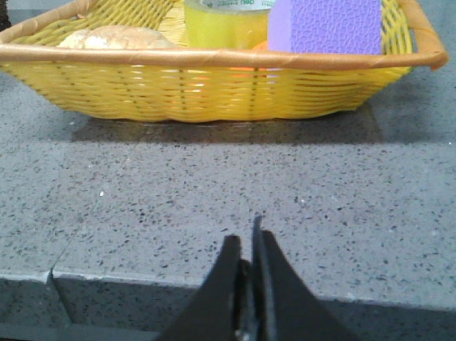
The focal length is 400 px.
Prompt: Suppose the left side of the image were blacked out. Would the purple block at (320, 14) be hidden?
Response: no

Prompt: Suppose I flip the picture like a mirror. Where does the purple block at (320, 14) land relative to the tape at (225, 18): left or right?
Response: left

